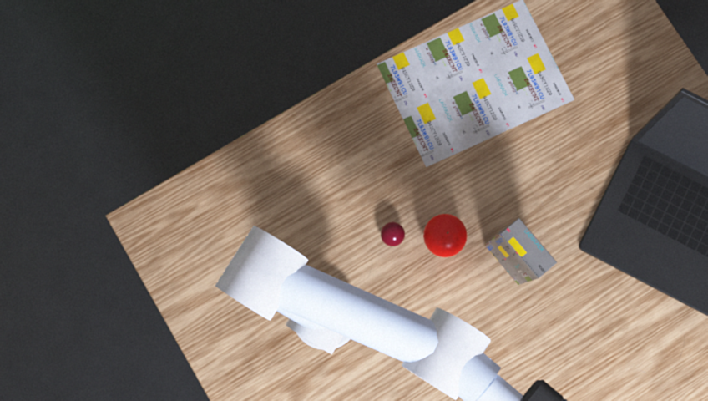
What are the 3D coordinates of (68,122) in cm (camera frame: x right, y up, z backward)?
(-77.3, 21.2, -238.1)

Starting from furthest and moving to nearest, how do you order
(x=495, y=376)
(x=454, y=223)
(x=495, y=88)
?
(x=495, y=88) → (x=454, y=223) → (x=495, y=376)

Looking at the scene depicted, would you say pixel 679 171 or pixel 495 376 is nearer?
pixel 495 376

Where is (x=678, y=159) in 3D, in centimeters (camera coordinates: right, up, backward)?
(57.0, 7.1, -154.4)

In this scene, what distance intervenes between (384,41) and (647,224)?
3.580ft

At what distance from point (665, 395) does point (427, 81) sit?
0.686m

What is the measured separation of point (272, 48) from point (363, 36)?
253mm

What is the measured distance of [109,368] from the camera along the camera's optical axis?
227.9cm

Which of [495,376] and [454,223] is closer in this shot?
[495,376]

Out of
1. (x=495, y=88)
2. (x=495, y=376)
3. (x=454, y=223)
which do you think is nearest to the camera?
(x=495, y=376)

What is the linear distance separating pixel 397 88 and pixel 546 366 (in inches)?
21.86

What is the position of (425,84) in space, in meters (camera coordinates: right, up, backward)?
(0.129, 0.209, -1.590)

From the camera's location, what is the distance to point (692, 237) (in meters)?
1.537

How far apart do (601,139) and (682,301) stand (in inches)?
12.41

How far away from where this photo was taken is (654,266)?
1529 millimetres

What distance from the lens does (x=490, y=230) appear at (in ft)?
5.083

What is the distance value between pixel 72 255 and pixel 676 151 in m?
1.549

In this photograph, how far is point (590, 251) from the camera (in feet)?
5.027

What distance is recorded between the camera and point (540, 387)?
1186mm

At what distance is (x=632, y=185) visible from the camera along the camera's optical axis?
5.084 feet

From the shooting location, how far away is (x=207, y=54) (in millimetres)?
2412

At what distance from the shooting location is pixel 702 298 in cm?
152.0
